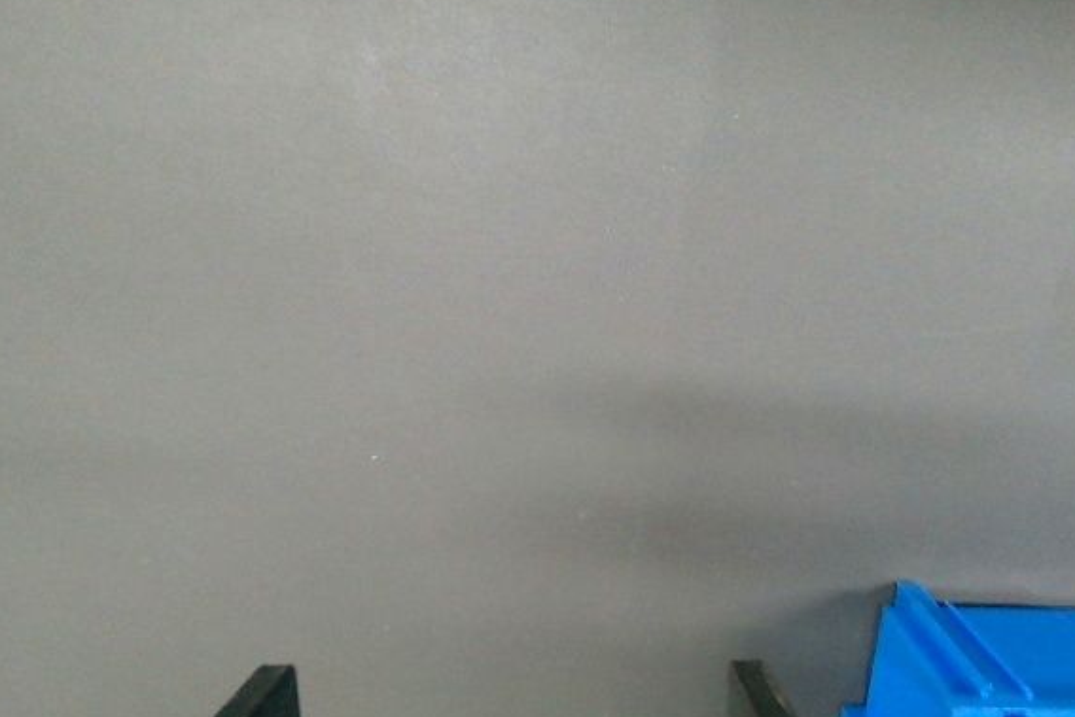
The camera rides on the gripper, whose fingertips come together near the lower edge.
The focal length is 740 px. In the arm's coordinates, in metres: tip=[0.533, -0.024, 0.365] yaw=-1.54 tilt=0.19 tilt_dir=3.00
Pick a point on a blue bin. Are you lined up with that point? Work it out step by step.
Blue bin: pixel (1041, 699)
Spot straight below the gripper: (563, 379)
Gap right in the picture: about 0.288 m
Gap up in the picture: about -0.175 m
Picture right, in the arm's axes = (cos(yaw), sin(yaw)) = (cos(-1.54), sin(-1.54)) = (0.031, -1.000)
Picture up, in the arm's axes = (-sin(yaw), cos(yaw)) = (1.000, 0.031)
Move = gap right * picture right + gap up * picture up = 0.288 * (0.031, -1.000) + (-0.175) * (1.000, 0.031) = (-0.166, -0.293) m
Goal = tip + move = (0.533, -0.024) + (-0.166, -0.293) = (0.367, -0.317) m
Length of the move = sqrt((-0.166)^2 + (-0.293)^2) = 0.337 m
Lined up (within 0.02 m)? 0.337 >= 0.02, so no
